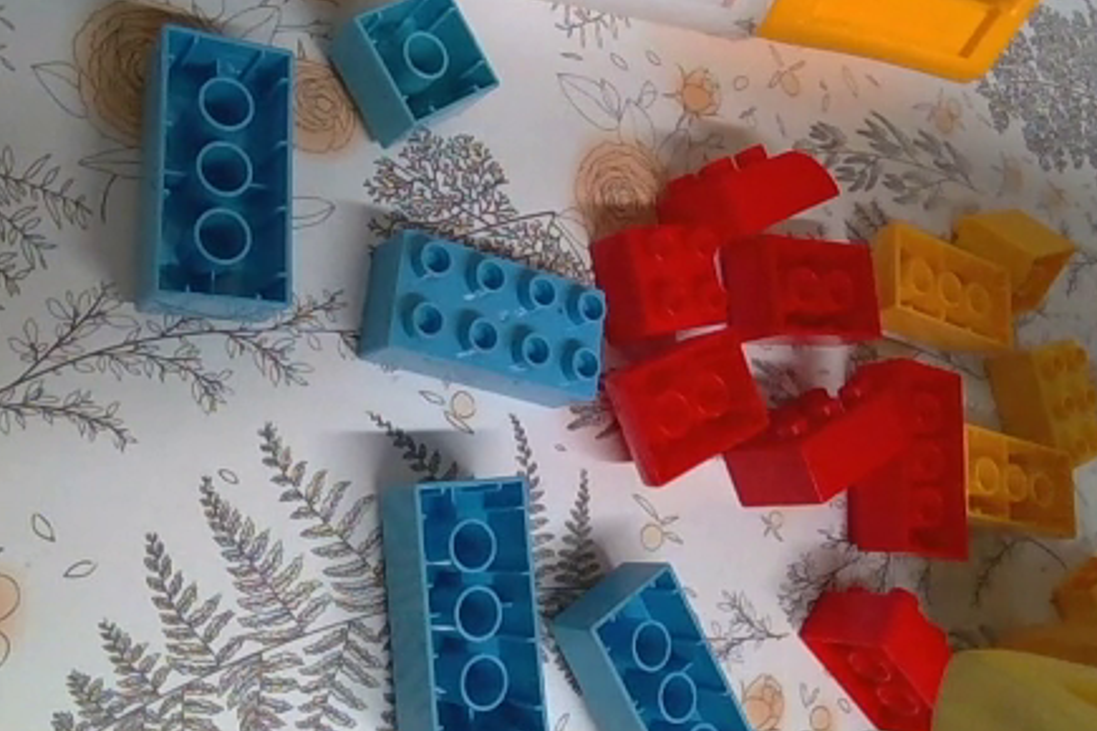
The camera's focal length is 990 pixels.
Query: If the image is cropped to the columns between its left edge and the square blue lego @ (460,581)'s center, is the blue rectangular plastic brick @ (656,691)'s center inside the crop?
Result: No.
Query: In the picture, if the square blue lego @ (460,581) slid a little to the right, would the sideways gap between the square blue lego @ (460,581) and the blue rectangular plastic brick @ (656,691) widen?
Result: No.
Query: Rejecting the object shown higher in the frame, which of the small blue plastic brick @ (455,313) or the square blue lego @ (460,581) would be chosen?
Result: The square blue lego.
